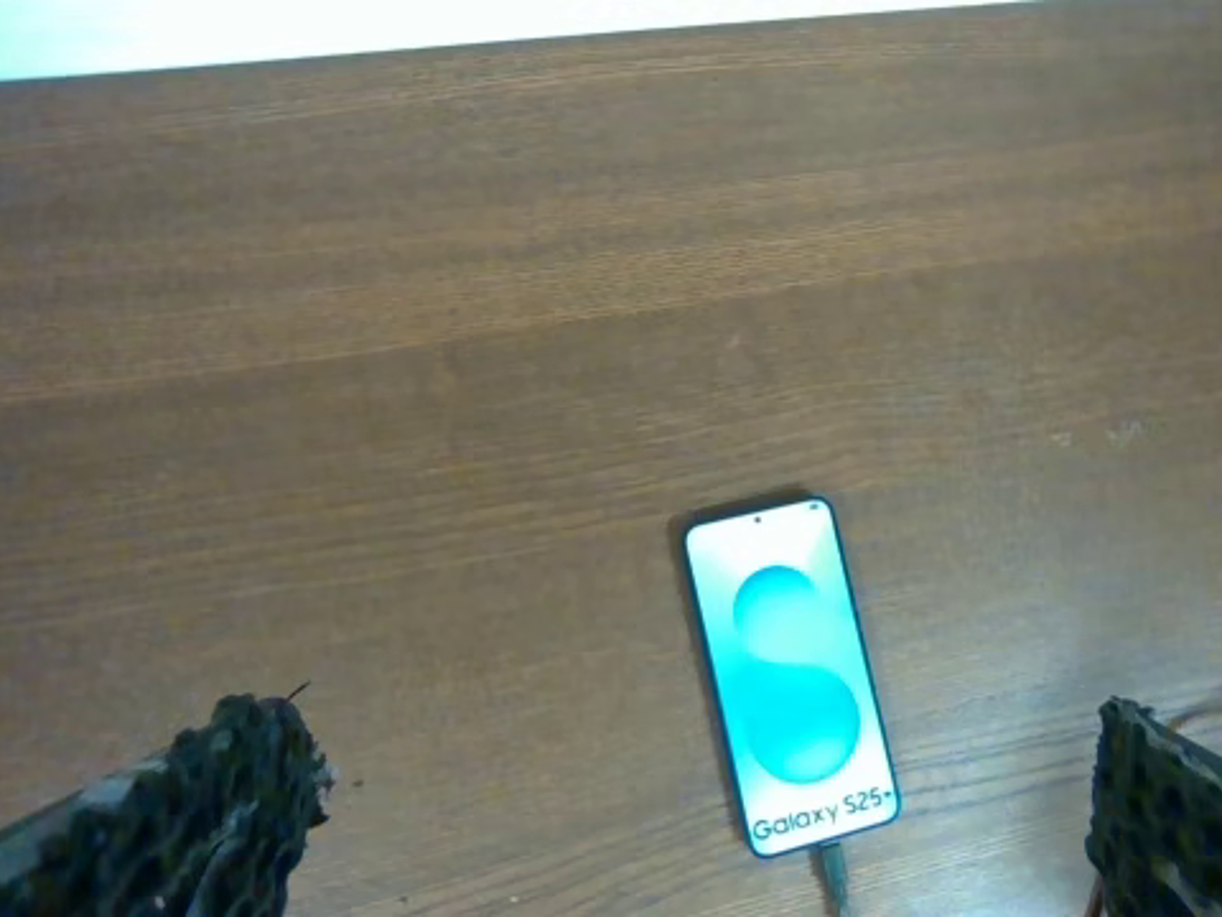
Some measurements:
> Hit the phone sideways toward the farthest side edge of the frame. Which way is that, right or left?
left
> Where would you grab the phone, its left or right side, to pull it out toward the nearest side edge of the image?
right
